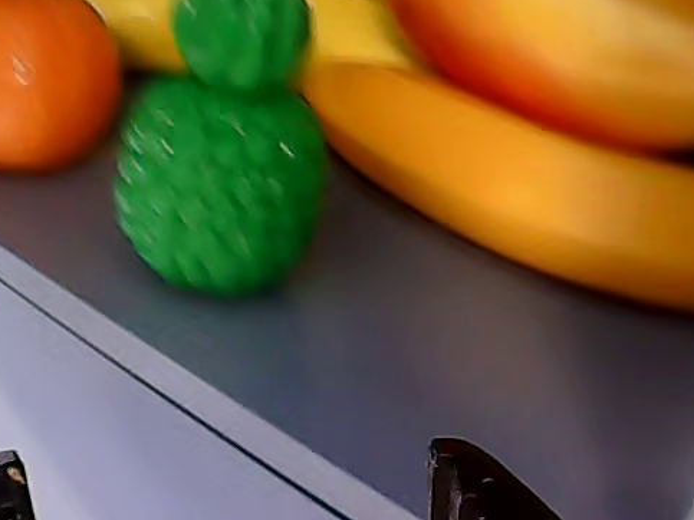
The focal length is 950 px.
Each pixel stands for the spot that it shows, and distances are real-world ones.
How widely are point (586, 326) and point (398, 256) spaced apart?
0.048 meters

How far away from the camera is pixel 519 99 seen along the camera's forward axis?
0.728ft

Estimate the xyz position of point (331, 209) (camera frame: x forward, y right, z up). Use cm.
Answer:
(24.3, -0.4, 1.3)

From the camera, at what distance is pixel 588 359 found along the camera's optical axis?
0.198 metres

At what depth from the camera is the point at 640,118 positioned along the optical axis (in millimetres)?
213

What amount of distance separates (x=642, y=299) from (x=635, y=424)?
0.132 ft

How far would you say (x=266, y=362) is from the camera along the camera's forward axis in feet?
0.619

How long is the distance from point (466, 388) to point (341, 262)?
0.050m

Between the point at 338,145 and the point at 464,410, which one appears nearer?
the point at 464,410

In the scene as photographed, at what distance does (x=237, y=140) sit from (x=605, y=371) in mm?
89

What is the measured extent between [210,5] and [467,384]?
0.289 ft

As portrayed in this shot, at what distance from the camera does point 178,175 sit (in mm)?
180

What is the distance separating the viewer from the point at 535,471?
0.552ft

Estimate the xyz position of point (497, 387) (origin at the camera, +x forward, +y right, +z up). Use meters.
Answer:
(0.188, 0.030, -0.025)

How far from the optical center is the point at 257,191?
181 mm

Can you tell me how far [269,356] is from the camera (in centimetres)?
19.0

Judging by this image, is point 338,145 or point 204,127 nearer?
point 204,127

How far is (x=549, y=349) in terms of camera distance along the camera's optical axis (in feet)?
0.657

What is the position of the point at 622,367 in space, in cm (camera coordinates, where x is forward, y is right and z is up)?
(19.7, 5.8, -2.3)

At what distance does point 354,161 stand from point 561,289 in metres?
0.063
